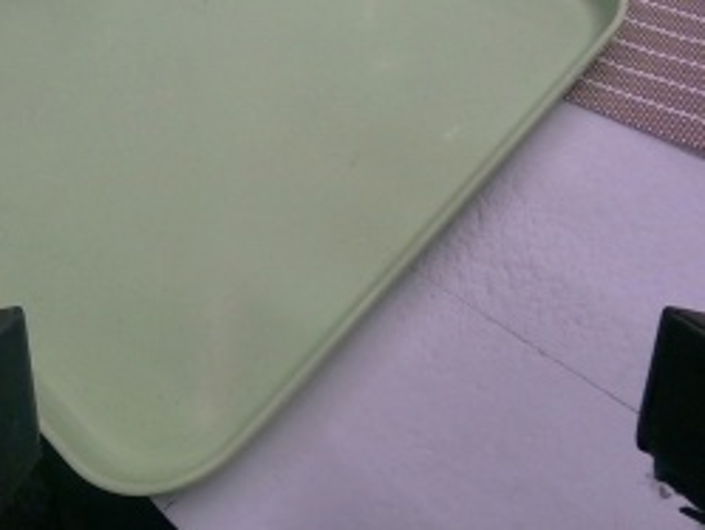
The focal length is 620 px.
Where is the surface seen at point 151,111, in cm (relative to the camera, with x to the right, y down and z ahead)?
(-8.5, -6.4, 25.3)

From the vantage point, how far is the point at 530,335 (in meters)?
0.19

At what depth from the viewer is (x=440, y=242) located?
212mm

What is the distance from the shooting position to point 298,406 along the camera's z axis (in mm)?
184

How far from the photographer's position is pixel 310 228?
216mm

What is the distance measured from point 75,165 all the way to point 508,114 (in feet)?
0.56

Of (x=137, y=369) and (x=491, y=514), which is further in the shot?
(x=137, y=369)

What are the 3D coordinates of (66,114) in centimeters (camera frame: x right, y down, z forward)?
(-12.4, -6.5, 25.6)

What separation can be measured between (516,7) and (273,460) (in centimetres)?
20.5

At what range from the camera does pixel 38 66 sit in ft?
0.90

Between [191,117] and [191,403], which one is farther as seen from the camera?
[191,117]

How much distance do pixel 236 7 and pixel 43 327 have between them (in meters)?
0.17

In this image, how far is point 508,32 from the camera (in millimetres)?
258

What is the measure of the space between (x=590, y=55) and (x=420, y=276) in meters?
0.11

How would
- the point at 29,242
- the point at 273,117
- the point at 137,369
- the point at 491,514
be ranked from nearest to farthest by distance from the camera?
the point at 491,514 → the point at 137,369 → the point at 29,242 → the point at 273,117

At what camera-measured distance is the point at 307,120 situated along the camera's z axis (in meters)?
0.24

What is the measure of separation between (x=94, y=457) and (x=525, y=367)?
5.16 inches

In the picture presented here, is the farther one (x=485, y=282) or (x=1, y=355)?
(x=485, y=282)

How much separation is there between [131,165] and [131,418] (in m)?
0.10

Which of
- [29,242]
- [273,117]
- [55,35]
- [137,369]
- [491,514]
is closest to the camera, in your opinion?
[491,514]

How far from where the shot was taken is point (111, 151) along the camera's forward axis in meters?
0.24

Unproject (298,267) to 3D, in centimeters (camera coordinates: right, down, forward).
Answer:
(-1.9, 0.1, 20.7)

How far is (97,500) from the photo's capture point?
173 millimetres
